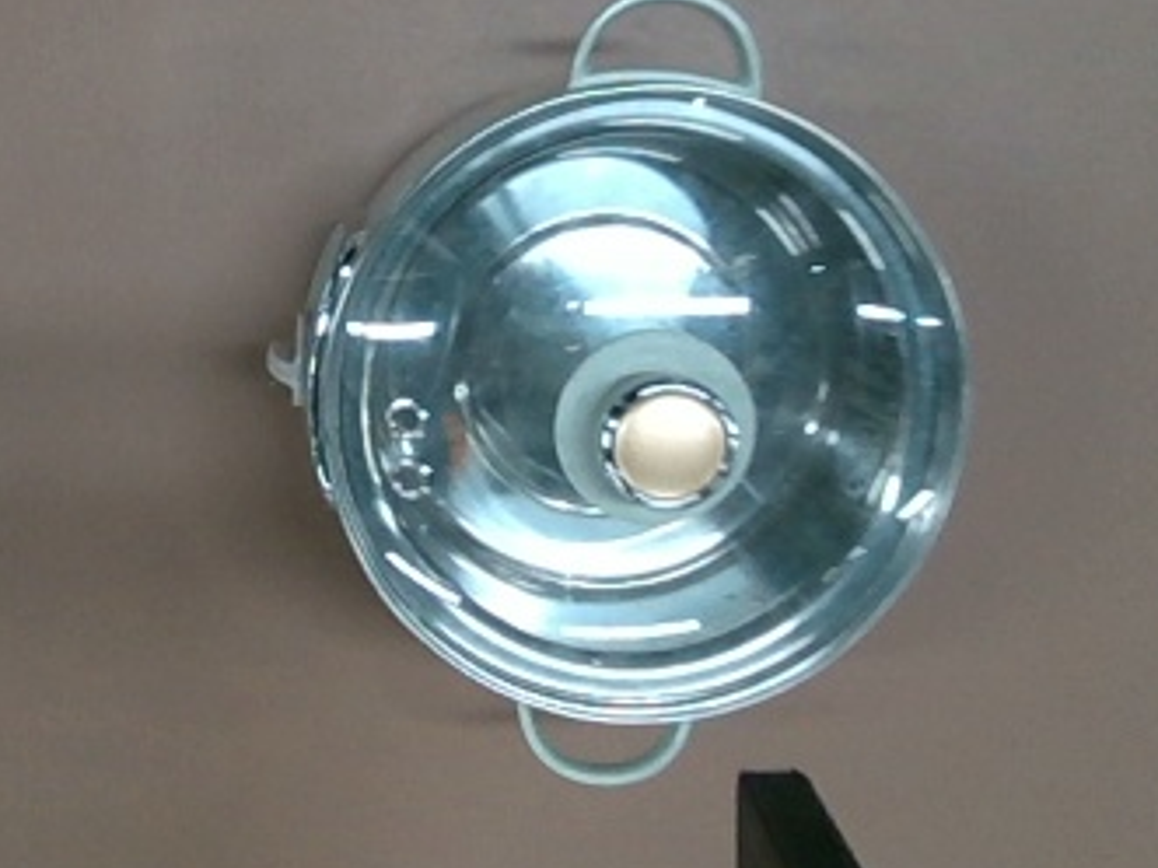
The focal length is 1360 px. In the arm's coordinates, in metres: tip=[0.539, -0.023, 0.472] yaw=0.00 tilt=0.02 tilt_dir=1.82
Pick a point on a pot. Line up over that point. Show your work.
Pot: pixel (624, 362)
Spot straight below the gripper: (396, 366)
Error right in the image ≈ 0.080 m
Error up in the image ≈ 0.008 m
Image right, in the arm's axes = (cos(yaw), sin(yaw)) = (cos(0.00), sin(0.00)) = (1.000, 0.000)
Image up, in the arm's axes = (-sin(yaw), cos(yaw)) = (0.000, 1.000)
Move = error right × image right + error up × image up = 0.080 × (1.000, 0.000) + 0.008 × (0.000, 1.000) = (0.080, 0.008) m
Goal = tip + move = (0.539, -0.023) + (0.080, 0.008) = (0.619, -0.015) m
Length of the move = √(0.080² + 0.008²) = 0.080 m
Lined up already (within 0.02 m)? 0.080 ≥ 0.02, so no
